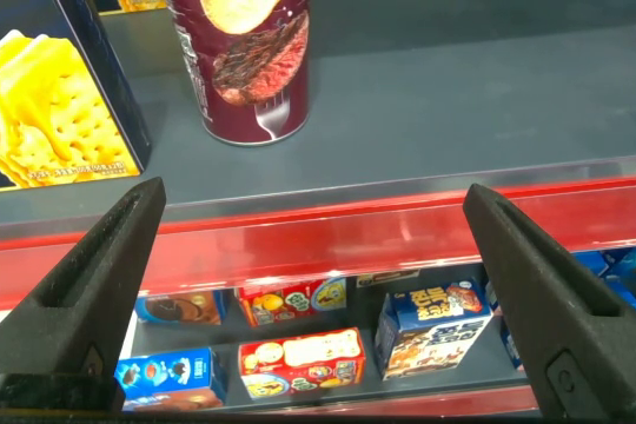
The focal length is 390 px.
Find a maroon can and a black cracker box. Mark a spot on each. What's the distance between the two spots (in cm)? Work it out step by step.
Maroon can: pixel (243, 35), depth ≈ 17.0 cm
Black cracker box: pixel (26, 117), depth ≈ 17.2 cm
Offset across the image ≈ 10.5 cm
Depth offset = 17.2 − 17.0 = 0.2 cm
Straight-line distance = √(offset across the image² + depth offset²) = √(10.5² + 0.2²) = 10.5 cm
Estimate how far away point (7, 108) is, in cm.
16.8
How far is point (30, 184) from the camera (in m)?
0.198
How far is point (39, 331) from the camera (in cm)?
7.2
